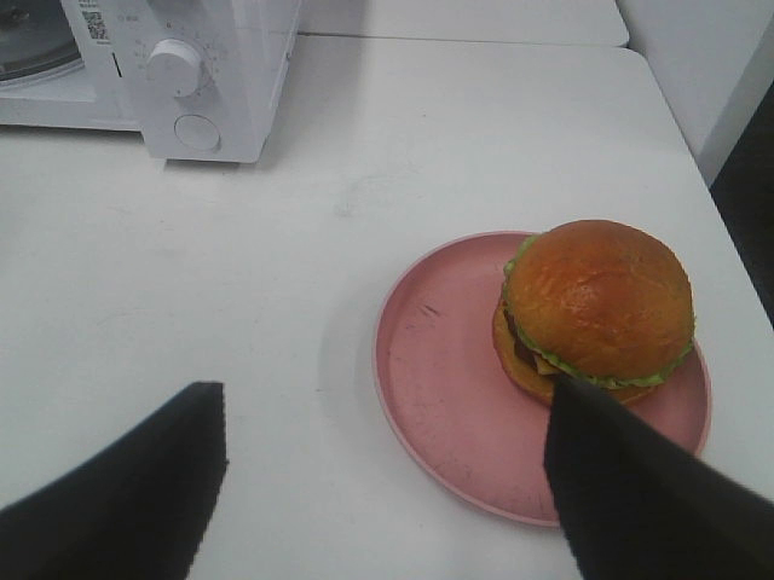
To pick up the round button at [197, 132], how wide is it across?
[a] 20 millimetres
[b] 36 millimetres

b

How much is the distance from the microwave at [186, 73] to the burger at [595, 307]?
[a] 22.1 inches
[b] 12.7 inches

b

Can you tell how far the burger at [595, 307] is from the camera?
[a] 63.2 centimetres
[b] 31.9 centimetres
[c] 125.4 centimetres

b

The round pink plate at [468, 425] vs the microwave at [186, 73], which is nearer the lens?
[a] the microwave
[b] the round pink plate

b

